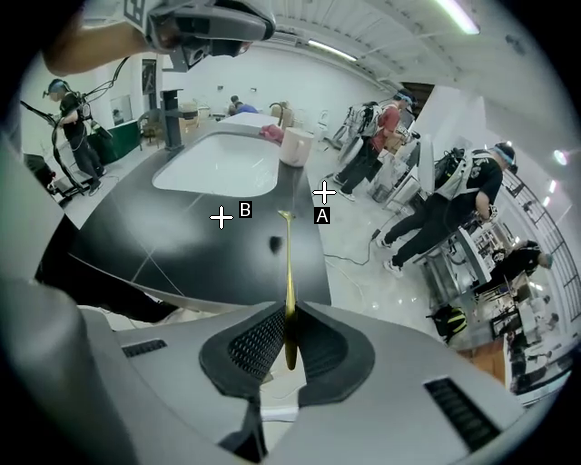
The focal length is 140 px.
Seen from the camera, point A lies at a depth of 1.85m.
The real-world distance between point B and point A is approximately 1.84m.
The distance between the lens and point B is 0.20m.
